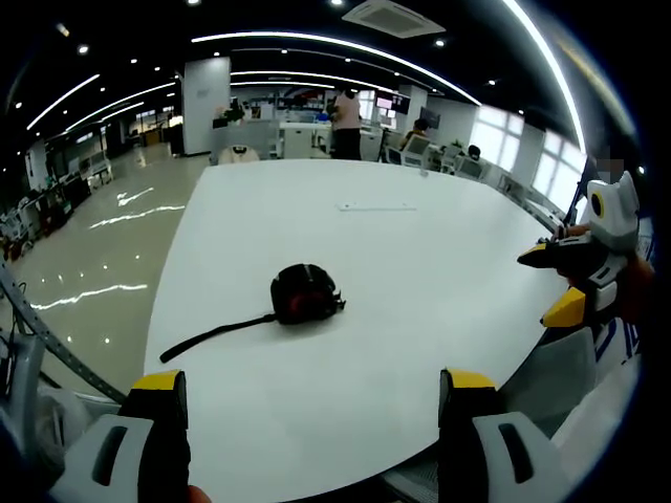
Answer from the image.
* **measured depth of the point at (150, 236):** 1.784 m.
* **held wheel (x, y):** Not found.
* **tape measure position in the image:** (305, 292)
